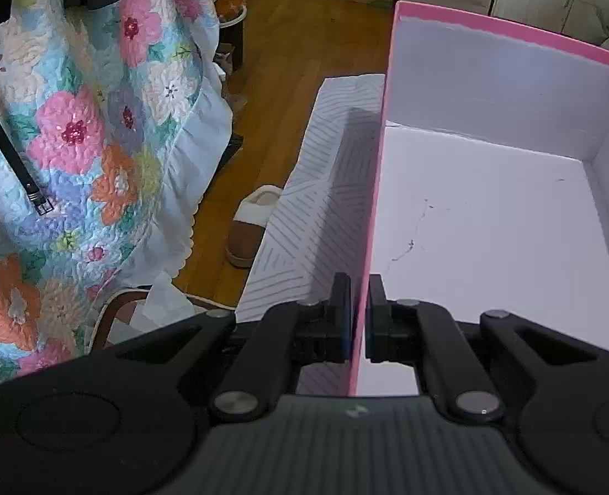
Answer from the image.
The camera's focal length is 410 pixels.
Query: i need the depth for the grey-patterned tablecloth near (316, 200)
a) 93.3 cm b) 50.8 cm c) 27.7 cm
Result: c
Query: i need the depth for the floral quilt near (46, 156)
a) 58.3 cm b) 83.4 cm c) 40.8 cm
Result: a
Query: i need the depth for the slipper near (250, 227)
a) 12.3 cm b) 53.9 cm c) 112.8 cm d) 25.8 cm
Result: c
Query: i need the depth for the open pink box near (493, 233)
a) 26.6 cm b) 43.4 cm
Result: a
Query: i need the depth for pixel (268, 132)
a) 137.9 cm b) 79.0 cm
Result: a
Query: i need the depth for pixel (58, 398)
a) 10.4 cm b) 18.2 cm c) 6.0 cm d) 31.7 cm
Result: c
